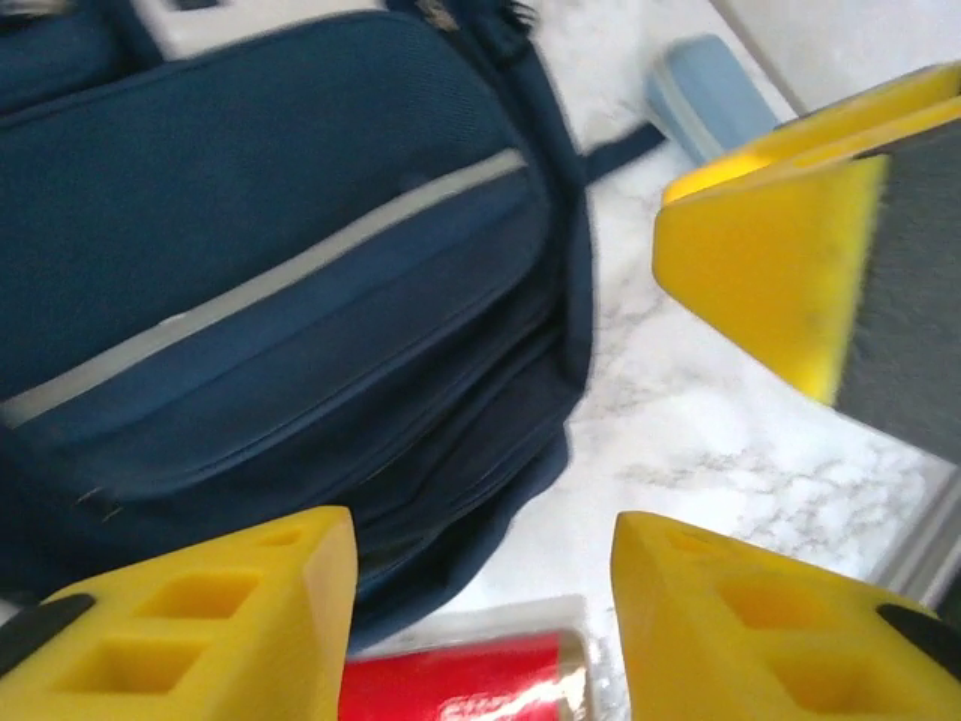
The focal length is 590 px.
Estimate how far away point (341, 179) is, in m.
0.261
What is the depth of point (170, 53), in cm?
25.8
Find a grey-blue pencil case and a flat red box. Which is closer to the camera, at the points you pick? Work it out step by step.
Grey-blue pencil case: at (713, 98), depth: about 43.3 cm
Flat red box: at (467, 684), depth: about 26.5 cm
Comparison: 26.5 < 43.3
Answer: flat red box
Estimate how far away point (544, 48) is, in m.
0.440
